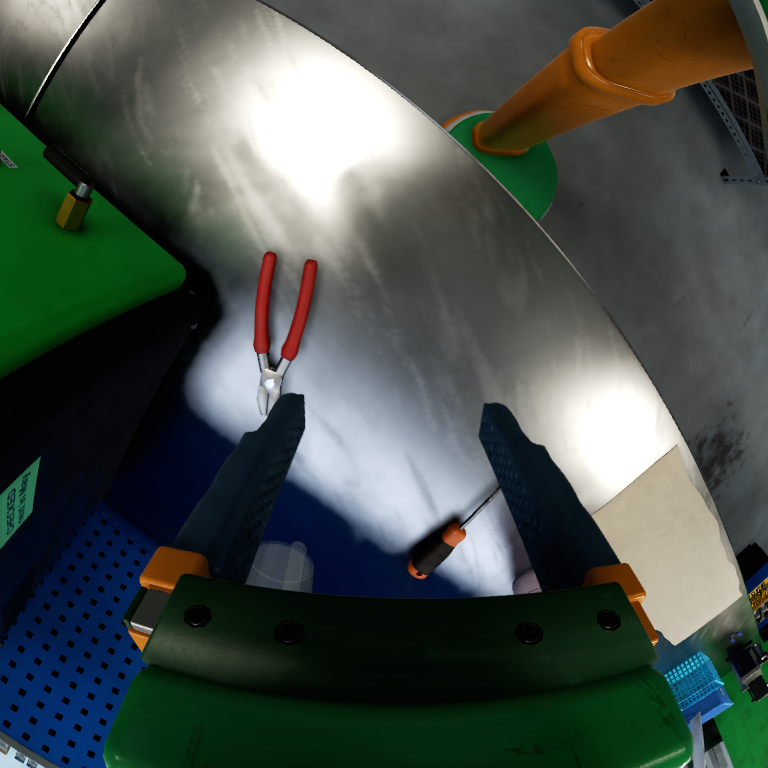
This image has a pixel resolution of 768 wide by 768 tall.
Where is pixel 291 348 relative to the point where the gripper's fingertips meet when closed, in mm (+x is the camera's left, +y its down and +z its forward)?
(96, -49, 208)

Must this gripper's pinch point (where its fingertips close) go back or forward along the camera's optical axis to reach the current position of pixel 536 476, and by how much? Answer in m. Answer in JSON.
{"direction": "back", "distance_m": 0.058}

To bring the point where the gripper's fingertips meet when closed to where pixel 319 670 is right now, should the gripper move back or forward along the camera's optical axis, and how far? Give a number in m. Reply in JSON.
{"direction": "back", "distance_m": 0.124}

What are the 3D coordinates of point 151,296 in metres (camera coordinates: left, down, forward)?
(0.186, -0.070, 0.268)

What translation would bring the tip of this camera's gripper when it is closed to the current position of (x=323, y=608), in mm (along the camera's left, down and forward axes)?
(14, 22, -114)

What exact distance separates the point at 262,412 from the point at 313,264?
16.8cm

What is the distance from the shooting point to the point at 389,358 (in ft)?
1.300

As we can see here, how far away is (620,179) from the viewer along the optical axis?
1068 mm

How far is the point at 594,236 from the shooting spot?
1161 millimetres

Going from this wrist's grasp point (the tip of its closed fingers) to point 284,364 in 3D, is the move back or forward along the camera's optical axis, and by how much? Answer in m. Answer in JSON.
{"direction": "forward", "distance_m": 0.218}

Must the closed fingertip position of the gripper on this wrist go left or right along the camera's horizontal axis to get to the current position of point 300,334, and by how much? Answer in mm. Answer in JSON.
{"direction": "left", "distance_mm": 86}

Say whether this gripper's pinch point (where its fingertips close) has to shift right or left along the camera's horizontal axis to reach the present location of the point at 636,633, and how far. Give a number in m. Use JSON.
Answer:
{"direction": "right", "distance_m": 0.038}

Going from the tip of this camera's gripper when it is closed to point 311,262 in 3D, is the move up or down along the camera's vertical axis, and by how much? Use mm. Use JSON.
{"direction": "up", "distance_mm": 127}

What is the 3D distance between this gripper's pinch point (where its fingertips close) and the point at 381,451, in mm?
282

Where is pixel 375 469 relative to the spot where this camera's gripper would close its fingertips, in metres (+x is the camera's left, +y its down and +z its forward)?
(0.014, 0.087, 0.286)

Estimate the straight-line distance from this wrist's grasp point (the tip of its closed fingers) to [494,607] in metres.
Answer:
0.116

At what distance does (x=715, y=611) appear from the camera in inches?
27.73

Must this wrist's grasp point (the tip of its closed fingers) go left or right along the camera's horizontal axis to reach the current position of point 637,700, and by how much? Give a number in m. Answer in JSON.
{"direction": "right", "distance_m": 0.032}
